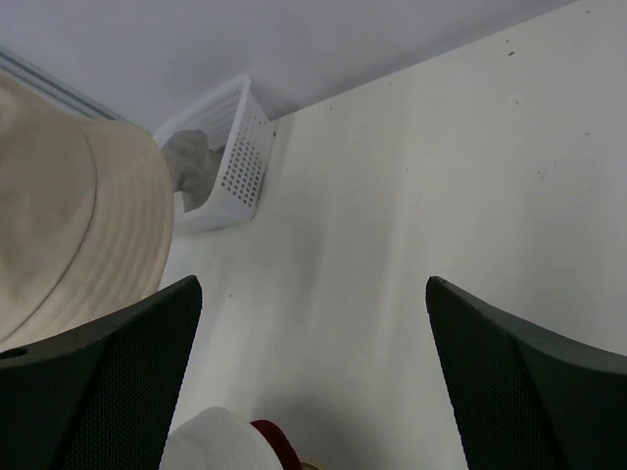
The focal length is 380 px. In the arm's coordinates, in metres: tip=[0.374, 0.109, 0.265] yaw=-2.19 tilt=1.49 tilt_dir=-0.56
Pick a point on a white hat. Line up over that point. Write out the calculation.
White hat: at (88, 211)
Going straight down, the gripper lands at: (513, 385)
Error right in the picture ≈ -0.153 m
Error up in the picture ≈ 0.082 m
Picture right, in the arm's axes = (cos(yaw), sin(yaw)) = (cos(-2.19), sin(-2.19)) = (-0.580, -0.814)
Picture up, in the arm's axes = (-sin(yaw), cos(yaw)) = (0.814, -0.580)
Move = error right × picture right + error up × picture up = -0.153 × (-0.580, -0.814) + 0.082 × (0.814, -0.580) = (0.155, 0.077) m
New position = tip + move = (0.374, 0.109) + (0.155, 0.077) = (0.529, 0.186) m
Length of the move = √(0.155² + 0.077²) = 0.173 m
Lined up to begin with (within 0.02 m)? 0.173 ≥ 0.02, so no
